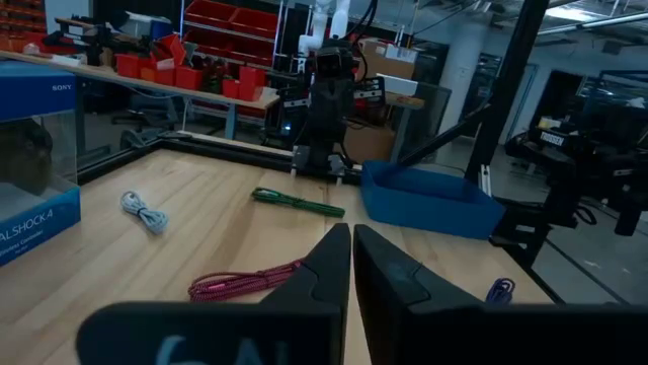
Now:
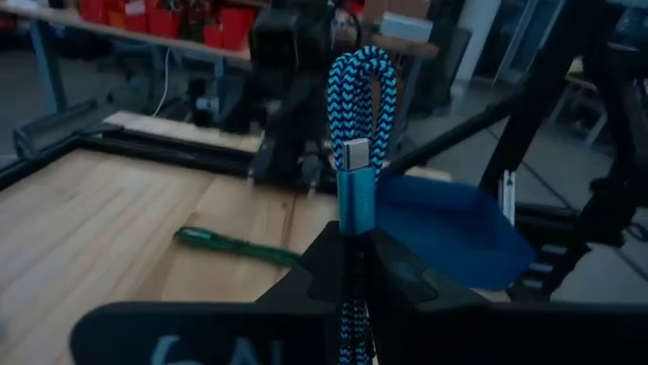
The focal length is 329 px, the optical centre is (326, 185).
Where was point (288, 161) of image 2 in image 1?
[321, 159]
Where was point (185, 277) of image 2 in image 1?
[265, 215]
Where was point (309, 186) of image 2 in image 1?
[337, 175]
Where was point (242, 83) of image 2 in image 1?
moved
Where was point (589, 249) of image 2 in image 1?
[551, 228]
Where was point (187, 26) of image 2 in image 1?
[208, 81]
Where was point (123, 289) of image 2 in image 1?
[226, 217]
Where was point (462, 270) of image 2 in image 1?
[455, 220]
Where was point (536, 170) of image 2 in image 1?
hidden
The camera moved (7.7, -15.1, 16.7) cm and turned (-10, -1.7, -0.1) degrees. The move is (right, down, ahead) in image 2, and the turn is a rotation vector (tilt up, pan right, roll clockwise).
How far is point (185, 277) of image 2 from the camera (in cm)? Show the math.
Match in image 1: (265, 215)
Lens distortion: small
With the camera's turn undone = (265, 215) rotated by (10, 1.7, 0.1) degrees = (275, 157)
Disparity in y = 157 - 277 = -120 px
Pixels from centre = 157 - 185 = -28 px
Depth = (focal length · move down - pixels from centre · move ahead) / disparity = (329 · (-15.1) - (-28) · 16.7) / (-120) = (-4967.9 - (-467.6)) / (-120) = -4500.3 / (-120) = 37.5 cm
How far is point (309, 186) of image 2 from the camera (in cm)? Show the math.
Match in image 1: (337, 175)
Lens distortion: small
With the camera's turn undone = (337, 175) rotated by (10, 1.7, 0.1) degrees = (347, 117)
Disparity in y = 117 - 186 = -69 px
Pixels from centre = 117 - 185 = -68 px
Depth = (focal length · move down - pixels from centre · move ahead) / disparity = (329 · (-15.1) - (-68) · 16.7) / (-69) = (-4967.9 - (-1135.6)) / (-69) = -3832.3 / (-69) = 55.5 cm
